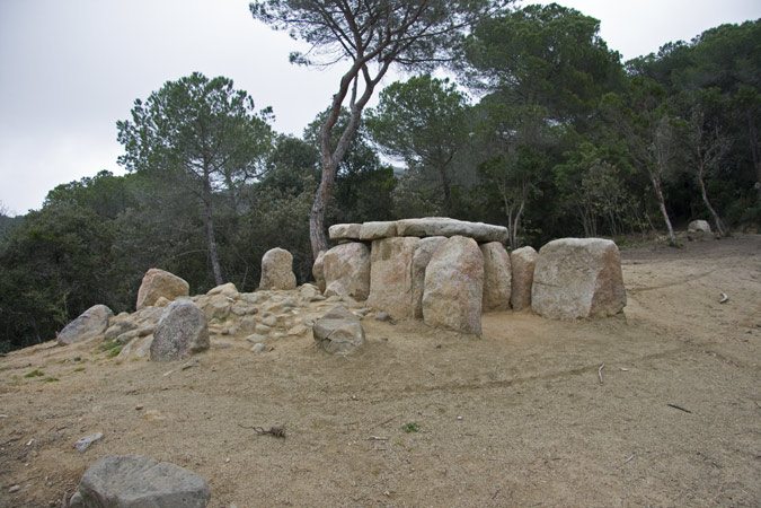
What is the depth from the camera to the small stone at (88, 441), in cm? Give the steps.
Opposite edges: (75, 449), (101, 432)
Physical size parallel to the image plane ≈ 18.8 cm
Size in pixels = sqrt((101 - 75)^2 + (449 - 432)^2) = 31 px
Focal length ≈ 450 px
Depth = focal length * physical size / size in pixels = 450 * 18.8 / 31 = 272.9 cm
